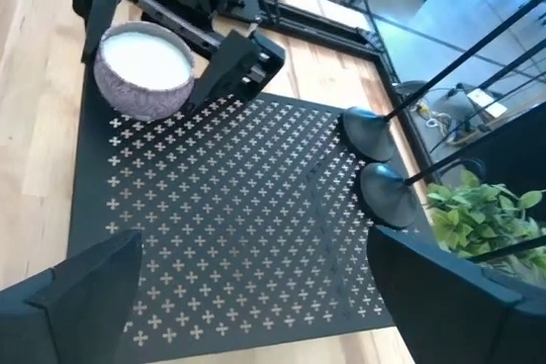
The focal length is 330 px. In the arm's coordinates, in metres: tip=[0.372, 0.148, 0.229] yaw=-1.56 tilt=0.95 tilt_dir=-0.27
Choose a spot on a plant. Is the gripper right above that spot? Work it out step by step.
Plant: pixel (483, 222)
Where the gripper would land: (183, 301)
Offset right in the image ≈ 0.365 m
Offset up in the image ≈ 0.121 m
Image right, in the arm's axes = (cos(yaw), sin(yaw)) = (cos(-1.56), sin(-1.56)) = (0.011, -1.000)
Image up, in the arm's axes = (-sin(yaw), cos(yaw)) = (1.000, 0.011)
Move = offset right × image right + offset up × image up = 0.365 × (0.011, -1.000) + 0.121 × (1.000, 0.011) = (0.125, -0.364) m
Goal = tip + move = (0.372, 0.148) + (0.125, -0.364) = (0.497, -0.216) m
Distance to move = √(0.125² + (-0.364)²) = 0.385 m
Lined up (within 0.02 m)? 0.385 ≥ 0.02, so no
